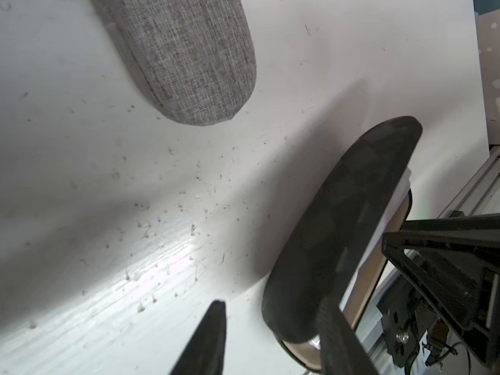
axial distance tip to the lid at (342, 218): 64 millimetres
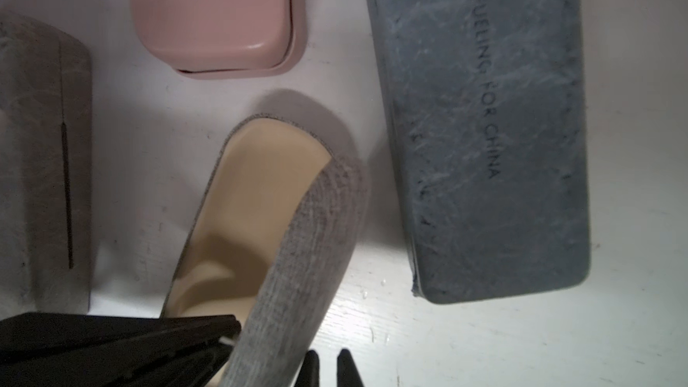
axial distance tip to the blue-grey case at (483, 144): 38 millimetres
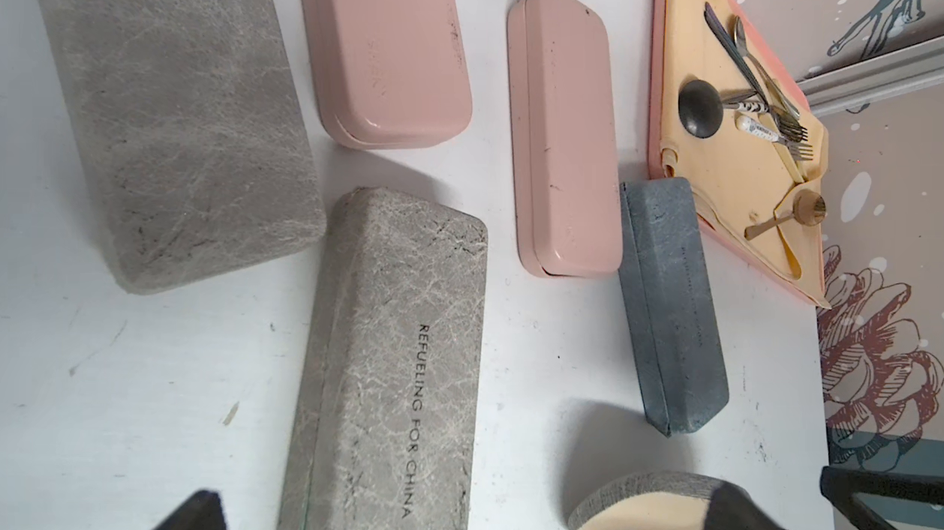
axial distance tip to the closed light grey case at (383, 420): 73 millimetres
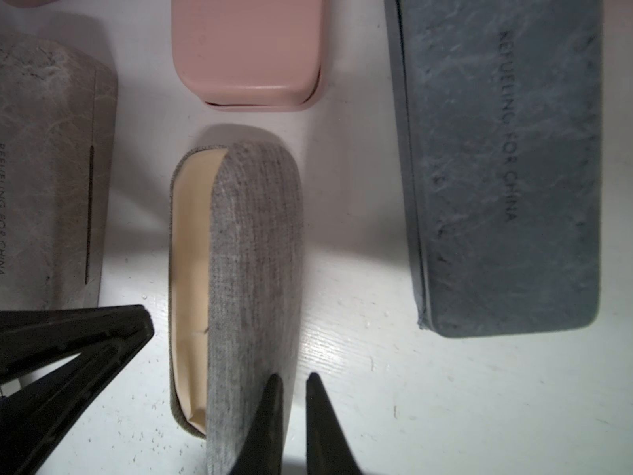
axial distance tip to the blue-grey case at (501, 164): 45 millimetres
